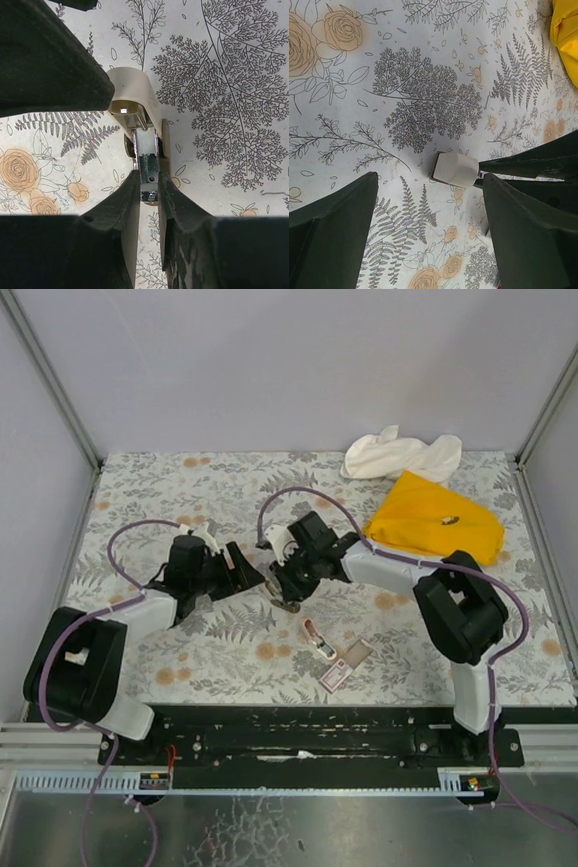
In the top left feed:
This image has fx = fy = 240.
[request] Depth to pixel (x=88, y=75), please. In centimeters, please. Tell me briefly.
[reply] Estimated at 7.7 centimetres.
[request] Depth to pixel (x=113, y=255), please. In centimeters, please. Tell me briefly.
[reply] Estimated at 5.3 centimetres.
[request] Depth to the stapler @ (x=132, y=91), please. In centimeters, please. Tell me briefly.
[reply] Estimated at 10.0 centimetres.
[request] Depth to pixel (x=279, y=198), please. In centimeters, please. Tell me briefly.
[reply] Estimated at 16.6 centimetres.
[request] Depth to pixel (x=229, y=40), please. In centimeters, please. Tell me briefly.
[reply] Estimated at 15.2 centimetres.
[request] Depth to pixel (x=174, y=131), please. In centimeters, please. Tell me briefly.
[reply] Estimated at 17.1 centimetres.
[request] Guess how far pixel (x=150, y=124) is from the lens. In centimeters, please. Tell me briefly.
[reply] The camera is 14.4 centimetres from pixel (x=150, y=124).
